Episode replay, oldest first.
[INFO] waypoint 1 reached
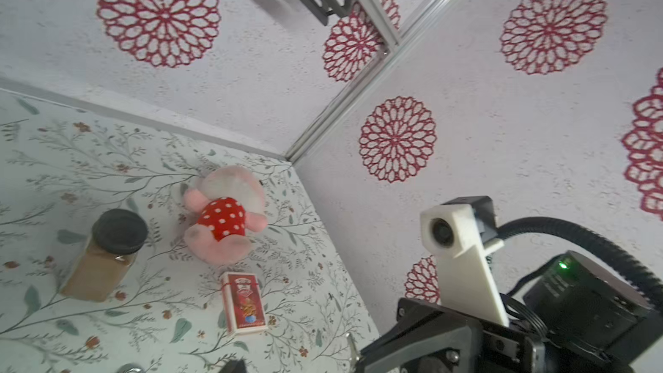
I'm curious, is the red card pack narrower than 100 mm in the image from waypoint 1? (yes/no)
Yes

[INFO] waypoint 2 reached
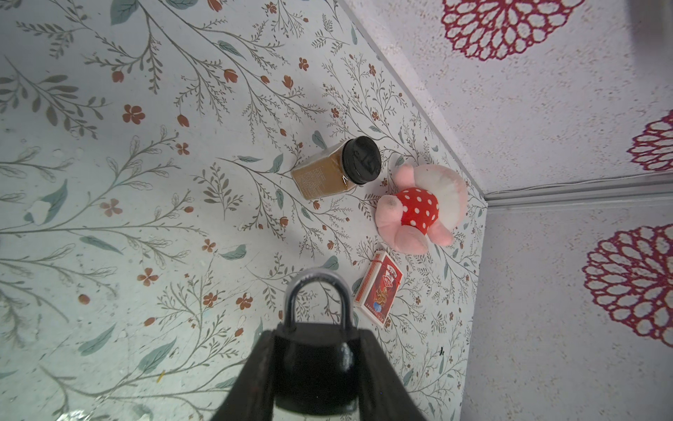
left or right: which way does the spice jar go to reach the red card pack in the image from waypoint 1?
Right

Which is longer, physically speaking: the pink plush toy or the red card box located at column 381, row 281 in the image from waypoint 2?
The pink plush toy

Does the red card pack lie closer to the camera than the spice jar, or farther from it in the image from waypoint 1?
Farther

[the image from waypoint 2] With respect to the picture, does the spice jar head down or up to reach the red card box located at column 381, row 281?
Down

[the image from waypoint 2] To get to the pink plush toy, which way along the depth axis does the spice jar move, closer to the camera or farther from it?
Farther

